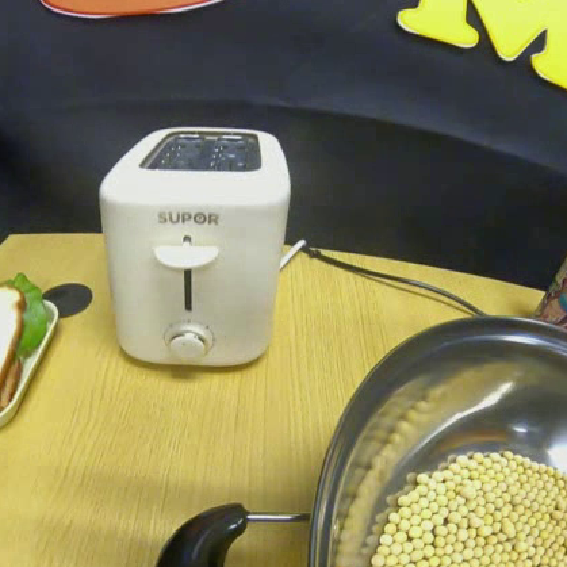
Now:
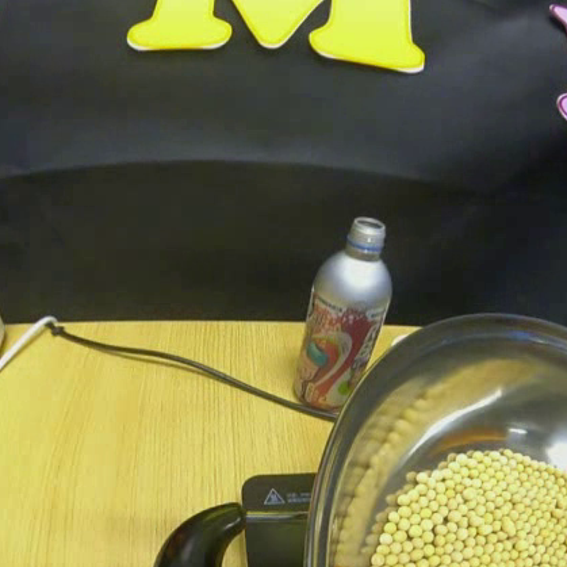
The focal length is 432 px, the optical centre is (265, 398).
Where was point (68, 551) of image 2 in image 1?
hidden
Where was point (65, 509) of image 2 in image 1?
hidden
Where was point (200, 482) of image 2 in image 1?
hidden
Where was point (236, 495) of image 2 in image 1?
hidden
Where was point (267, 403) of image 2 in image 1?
hidden
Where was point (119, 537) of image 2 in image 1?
hidden
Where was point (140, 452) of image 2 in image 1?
hidden
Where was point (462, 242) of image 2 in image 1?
out of view
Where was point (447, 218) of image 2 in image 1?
out of view
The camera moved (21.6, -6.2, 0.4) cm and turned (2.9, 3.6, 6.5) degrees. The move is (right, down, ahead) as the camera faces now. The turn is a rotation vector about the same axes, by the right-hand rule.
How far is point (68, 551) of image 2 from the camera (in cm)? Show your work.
In image 1: hidden, so can't triangulate
Estimated depth ≈ 27.1 cm
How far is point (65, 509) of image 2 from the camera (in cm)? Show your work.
In image 1: hidden, so can't triangulate
Estimated depth ≈ 29.7 cm
